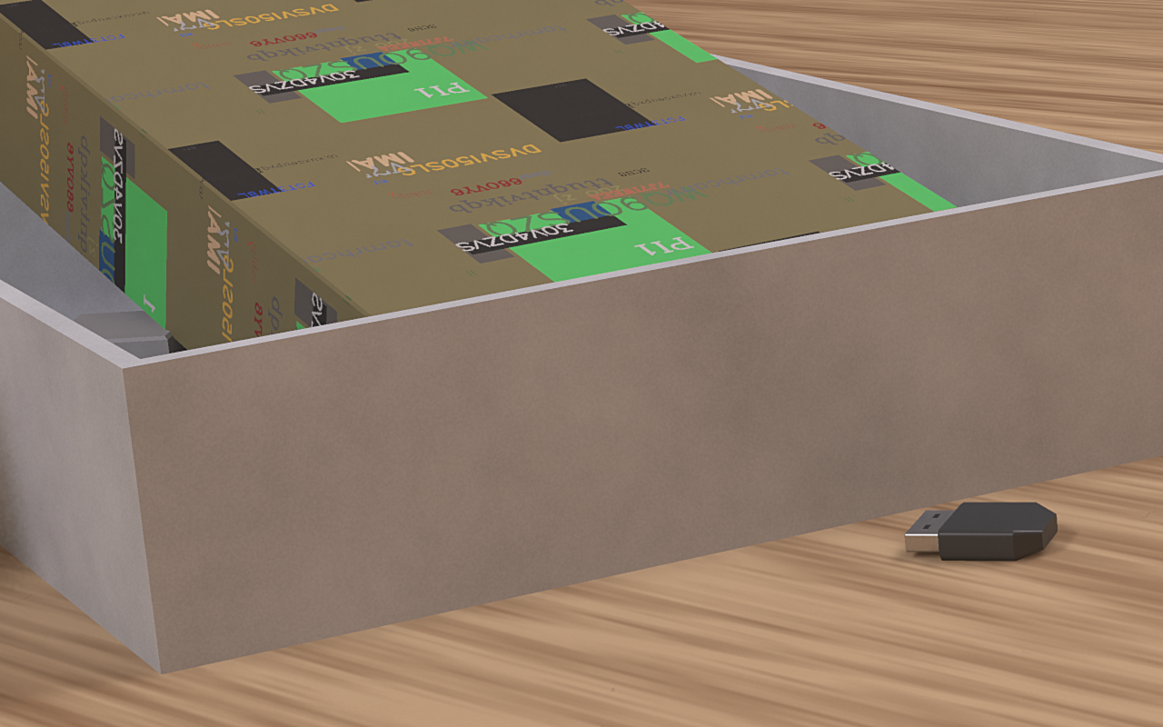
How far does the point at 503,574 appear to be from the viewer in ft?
3.045

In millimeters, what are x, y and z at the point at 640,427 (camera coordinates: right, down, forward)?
(15, 16, 936)

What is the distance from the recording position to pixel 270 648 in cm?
90.6

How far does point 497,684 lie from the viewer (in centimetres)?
86.4

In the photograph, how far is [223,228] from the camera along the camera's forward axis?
1.035 m

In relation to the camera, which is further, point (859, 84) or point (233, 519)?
point (859, 84)

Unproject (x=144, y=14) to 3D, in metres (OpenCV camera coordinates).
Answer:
(-0.134, -0.107, 1.154)

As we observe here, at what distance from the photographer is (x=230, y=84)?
1.106 m

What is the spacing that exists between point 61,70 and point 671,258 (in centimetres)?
21.2

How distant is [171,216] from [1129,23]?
2.531 feet

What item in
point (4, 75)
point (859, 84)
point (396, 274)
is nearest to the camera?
point (396, 274)

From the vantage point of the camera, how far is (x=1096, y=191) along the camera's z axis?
978 millimetres

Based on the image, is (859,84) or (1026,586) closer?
(1026,586)

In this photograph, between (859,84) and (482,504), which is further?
(859,84)

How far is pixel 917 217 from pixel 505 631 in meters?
0.156

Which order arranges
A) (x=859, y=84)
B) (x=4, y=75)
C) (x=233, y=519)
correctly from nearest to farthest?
(x=233, y=519) < (x=4, y=75) < (x=859, y=84)

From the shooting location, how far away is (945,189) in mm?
1116

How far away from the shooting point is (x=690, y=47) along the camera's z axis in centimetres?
115.6

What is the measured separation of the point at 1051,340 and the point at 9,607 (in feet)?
0.910

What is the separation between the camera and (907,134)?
1132 millimetres

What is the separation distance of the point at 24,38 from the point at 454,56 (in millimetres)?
129

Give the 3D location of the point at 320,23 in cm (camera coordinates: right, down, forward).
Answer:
(-8.0, -10.4, 115.6)

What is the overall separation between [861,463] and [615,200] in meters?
0.125
